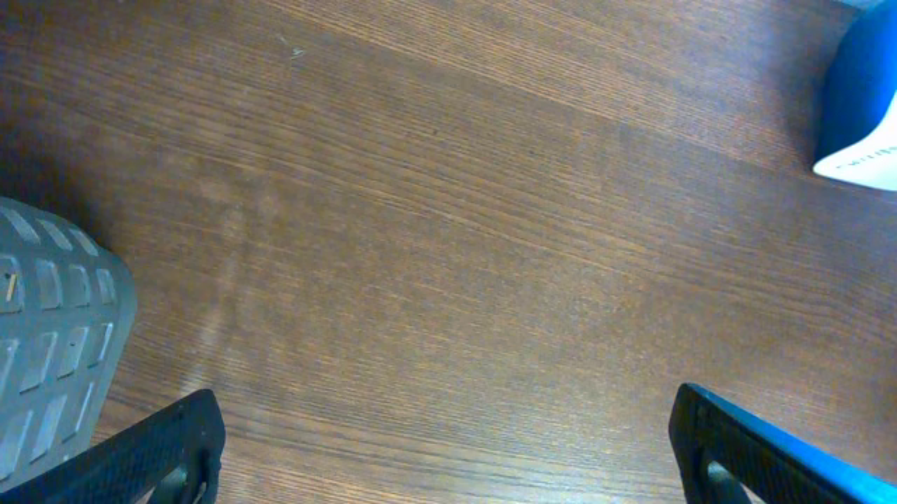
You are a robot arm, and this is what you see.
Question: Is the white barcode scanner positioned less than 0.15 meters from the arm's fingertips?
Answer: no

